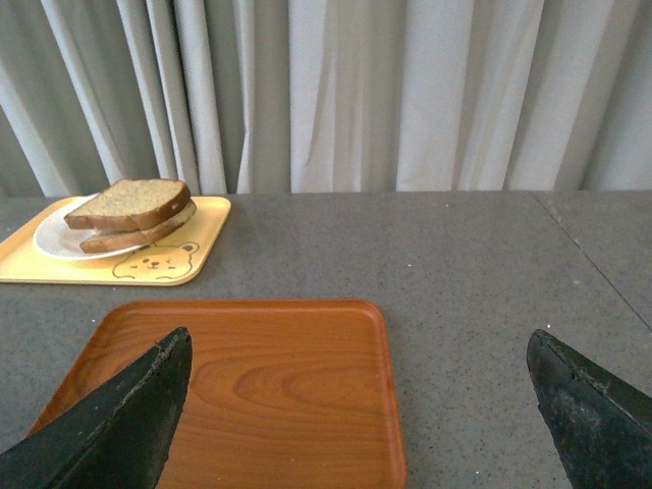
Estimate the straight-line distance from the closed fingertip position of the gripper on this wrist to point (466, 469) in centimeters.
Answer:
28.0

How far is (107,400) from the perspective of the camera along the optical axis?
72 mm

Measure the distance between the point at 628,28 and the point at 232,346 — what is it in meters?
0.684

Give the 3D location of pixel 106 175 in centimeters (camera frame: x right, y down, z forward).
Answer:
(-39.7, -13.3, 72.7)

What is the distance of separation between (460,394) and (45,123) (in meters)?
0.743

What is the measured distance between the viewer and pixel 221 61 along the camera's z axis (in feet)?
1.991

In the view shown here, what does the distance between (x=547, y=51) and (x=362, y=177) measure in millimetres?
326

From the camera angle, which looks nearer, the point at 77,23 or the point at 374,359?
the point at 374,359

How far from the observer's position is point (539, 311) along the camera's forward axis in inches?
18.02

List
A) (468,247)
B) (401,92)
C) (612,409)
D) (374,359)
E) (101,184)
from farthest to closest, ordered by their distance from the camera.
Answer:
(101,184), (401,92), (468,247), (374,359), (612,409)

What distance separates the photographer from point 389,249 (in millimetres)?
568

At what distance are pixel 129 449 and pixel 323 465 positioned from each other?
278 mm

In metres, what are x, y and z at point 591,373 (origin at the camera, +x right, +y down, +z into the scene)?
(0.053, 0.025, 0.080)

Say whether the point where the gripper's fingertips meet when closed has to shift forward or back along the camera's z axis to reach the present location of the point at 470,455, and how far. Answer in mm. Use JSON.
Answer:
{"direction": "forward", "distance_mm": 223}

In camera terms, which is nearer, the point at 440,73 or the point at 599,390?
the point at 599,390

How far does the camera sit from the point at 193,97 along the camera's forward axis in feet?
2.032

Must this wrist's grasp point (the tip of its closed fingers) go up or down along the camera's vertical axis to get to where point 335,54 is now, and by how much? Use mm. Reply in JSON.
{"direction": "up", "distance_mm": 295}

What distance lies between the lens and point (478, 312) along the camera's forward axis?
459 millimetres

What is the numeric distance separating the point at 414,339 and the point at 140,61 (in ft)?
1.788

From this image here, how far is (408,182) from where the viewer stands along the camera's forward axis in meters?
0.697

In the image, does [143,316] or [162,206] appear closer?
[143,316]

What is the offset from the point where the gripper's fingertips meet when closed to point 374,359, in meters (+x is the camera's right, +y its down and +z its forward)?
(0.040, 0.086, 0.302)

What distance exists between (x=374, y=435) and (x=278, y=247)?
0.308m

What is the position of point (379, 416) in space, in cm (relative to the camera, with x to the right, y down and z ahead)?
(4.6, 14.5, 35.0)

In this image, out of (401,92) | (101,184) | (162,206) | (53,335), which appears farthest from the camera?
(101,184)

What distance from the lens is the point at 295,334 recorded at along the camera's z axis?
0.431 meters

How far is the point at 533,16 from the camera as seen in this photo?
527 millimetres
